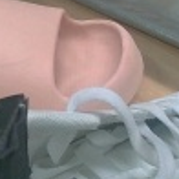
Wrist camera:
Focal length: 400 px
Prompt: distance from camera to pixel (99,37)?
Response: 29.3 cm

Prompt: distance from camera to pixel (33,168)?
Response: 18.6 cm

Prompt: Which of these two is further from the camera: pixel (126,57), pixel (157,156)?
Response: pixel (126,57)

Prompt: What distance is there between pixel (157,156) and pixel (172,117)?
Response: 3.9 cm

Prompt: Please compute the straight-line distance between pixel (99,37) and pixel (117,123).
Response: 12.8 cm

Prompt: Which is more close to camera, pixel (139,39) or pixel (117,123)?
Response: pixel (117,123)

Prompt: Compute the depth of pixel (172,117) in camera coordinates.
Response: 17.6 cm

